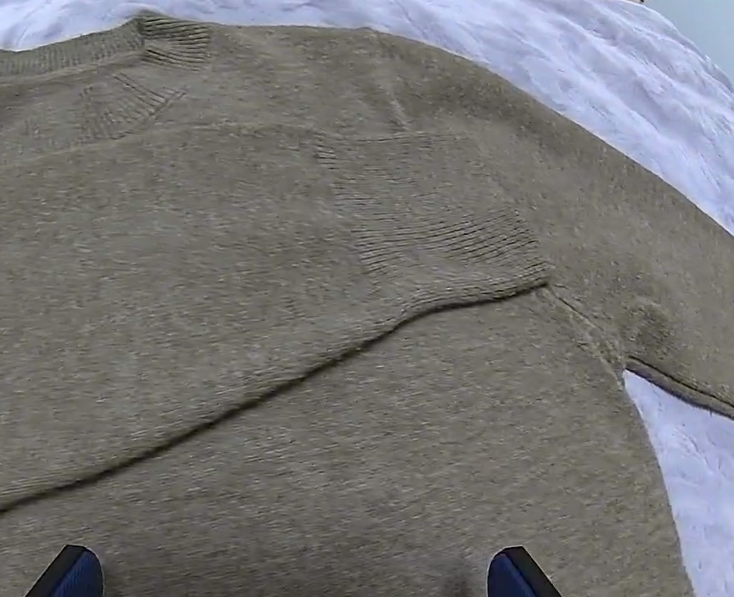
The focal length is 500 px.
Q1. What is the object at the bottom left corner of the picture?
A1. A gripper fingertip

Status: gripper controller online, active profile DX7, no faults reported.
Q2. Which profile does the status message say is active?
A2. DX7

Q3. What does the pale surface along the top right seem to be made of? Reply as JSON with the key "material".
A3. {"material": "soft plush fabric"}

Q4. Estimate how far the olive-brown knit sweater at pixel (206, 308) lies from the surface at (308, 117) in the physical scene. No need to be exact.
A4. As the crow flies, the surface at (308, 117) to the olive-brown knit sweater at pixel (206, 308) is 0.10 m.

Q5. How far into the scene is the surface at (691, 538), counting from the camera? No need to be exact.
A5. The camera sees the surface at (691, 538) at a depth of 0.17 m.

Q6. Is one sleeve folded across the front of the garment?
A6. Yes, it is.

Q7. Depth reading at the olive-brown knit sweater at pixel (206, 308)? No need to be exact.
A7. From where the picture was taken, the olive-brown knit sweater at pixel (206, 308) is about 0.15 m away.

